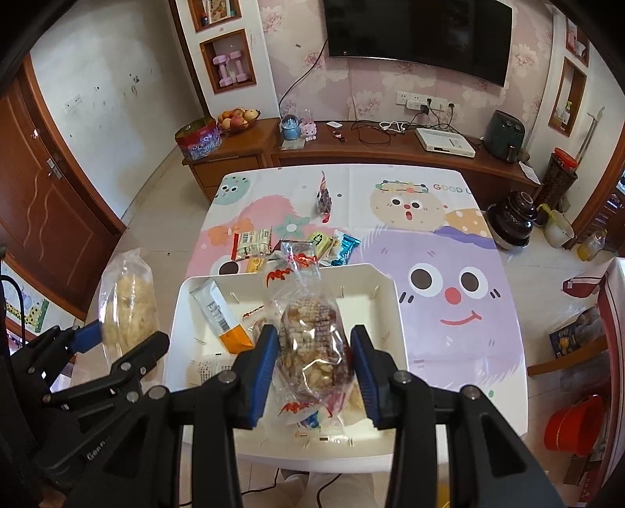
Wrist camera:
Question: what is distance between the white tray at (395, 309) and the counter at (430, 242)
Answer: 8.3 in

Question: Say the depth of the white tray at (395, 309).
Answer: 11.4 in

Question: Which would the camera see as farther away: the counter at (430, 242) or the spot at (420, 80)?
Answer: The spot at (420, 80)

Question: How far does the spot at (379, 145) lie from the point of view of this shot?
Answer: 44.8 in

Question: For this image, determine the depth of the spot at (309, 285).
Answer: 4.9 in

Question: Please estimate how far the spot at (420, 80) lies from the spot at (379, 145).
Answer: 21.6 in

Question: Give the 3D distance separating the spot at (263, 341) and the spot at (192, 237).
Answer: 60.7 in

Question: How far from the camera would you say the spot at (431, 108) is?
Answer: 43.9 in

